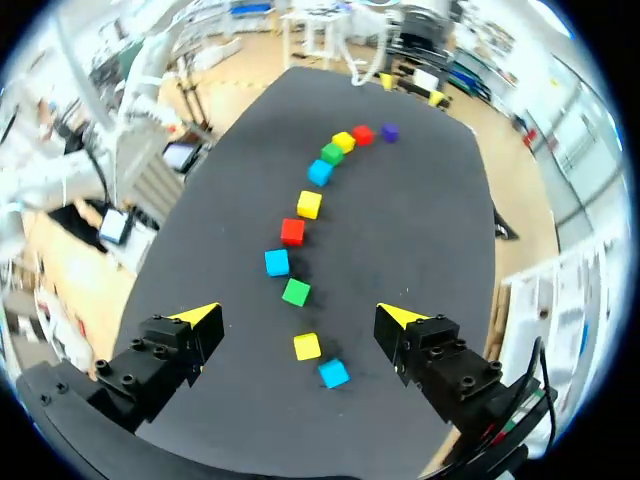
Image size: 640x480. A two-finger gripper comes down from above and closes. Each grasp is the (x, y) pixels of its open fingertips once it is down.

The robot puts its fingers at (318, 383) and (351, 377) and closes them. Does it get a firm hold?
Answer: Yes

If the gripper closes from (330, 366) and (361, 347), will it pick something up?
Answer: No

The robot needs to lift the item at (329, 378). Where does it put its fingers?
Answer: [[315, 379], [349, 363]]

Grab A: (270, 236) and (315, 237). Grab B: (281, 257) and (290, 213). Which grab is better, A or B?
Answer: A

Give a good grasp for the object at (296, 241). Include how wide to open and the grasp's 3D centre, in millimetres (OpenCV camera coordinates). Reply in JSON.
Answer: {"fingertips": [[276, 233], [310, 237]], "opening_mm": 51, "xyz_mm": [-20, 3, 323]}

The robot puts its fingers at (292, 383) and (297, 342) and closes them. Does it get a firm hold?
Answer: No

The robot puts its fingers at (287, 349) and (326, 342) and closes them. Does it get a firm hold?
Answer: Yes

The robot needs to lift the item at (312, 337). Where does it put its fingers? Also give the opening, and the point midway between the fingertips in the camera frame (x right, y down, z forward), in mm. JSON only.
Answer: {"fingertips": [[288, 348], [324, 340]], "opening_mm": 51, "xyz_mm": [0, 155, 264]}

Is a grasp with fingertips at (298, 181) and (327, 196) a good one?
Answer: No

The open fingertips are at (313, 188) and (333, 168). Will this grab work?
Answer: Yes

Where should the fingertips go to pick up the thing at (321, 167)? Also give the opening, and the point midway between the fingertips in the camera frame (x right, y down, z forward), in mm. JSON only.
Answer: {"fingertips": [[307, 169], [333, 182]], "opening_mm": 53, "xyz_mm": [24, -102, 367]}

